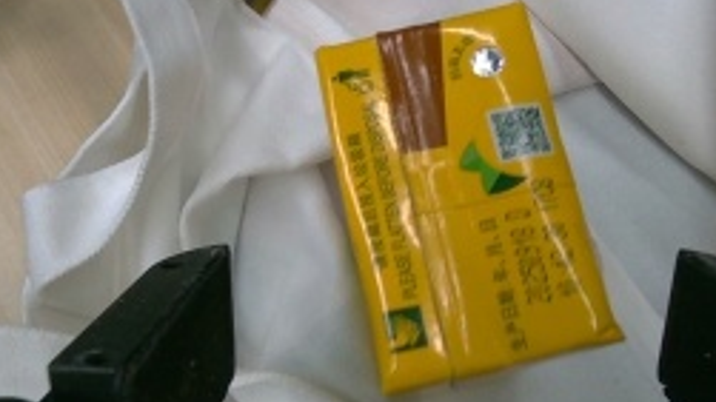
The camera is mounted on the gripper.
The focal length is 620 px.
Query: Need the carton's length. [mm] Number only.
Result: 61
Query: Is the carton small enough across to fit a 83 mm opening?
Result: Yes
